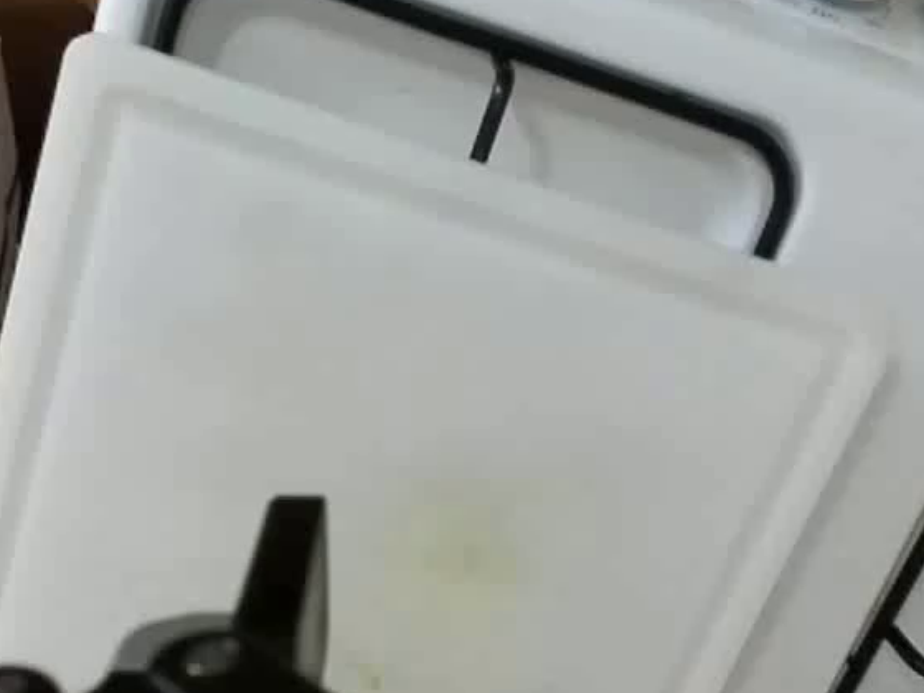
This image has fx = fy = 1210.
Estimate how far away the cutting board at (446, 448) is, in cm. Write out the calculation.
Real size ~ 28.6 cm
Edges: (2, 348), (800, 528)
Apparent size = sqrt((800 - 2)**2 + (528 - 348)**2) = 818 px
Distance = focal length * real size / apparent size = 1210 * 28.6 / 818 = 42.3 cm
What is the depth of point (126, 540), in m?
0.430
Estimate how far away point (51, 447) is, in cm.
41.8
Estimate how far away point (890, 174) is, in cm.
41.1
